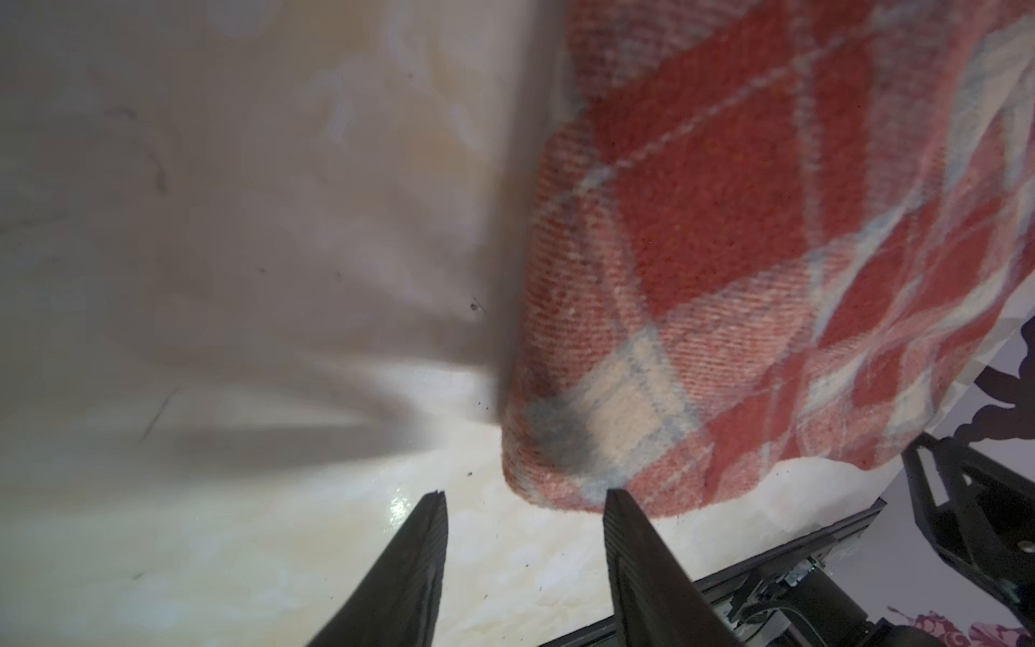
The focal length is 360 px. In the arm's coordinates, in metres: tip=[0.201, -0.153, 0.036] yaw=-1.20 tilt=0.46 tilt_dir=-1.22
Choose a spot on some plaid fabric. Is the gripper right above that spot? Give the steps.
Plaid fabric: at (781, 259)
Spot straight below the gripper: (495, 467)
Gap right in the picture ≈ 0.062 m
Gap up in the picture ≈ 0.061 m
Picture right, in the arm's axes = (cos(yaw), sin(yaw)) = (cos(-1.20), sin(-1.20)) = (0.362, -0.932)
Picture up, in the arm's axes = (-sin(yaw), cos(yaw)) = (0.932, 0.362)
Move = gap right * picture right + gap up * picture up = 0.062 * (0.362, -0.932) + 0.061 * (0.932, 0.362) = (0.079, -0.036) m
Target = tip + move = (0.201, -0.153) + (0.079, -0.036) = (0.280, -0.189) m
Length of the move = sqrt(0.079^2 + (-0.036)^2) = 0.087 m
Lined up (within 0.02 m)? 0.087 >= 0.02, so no
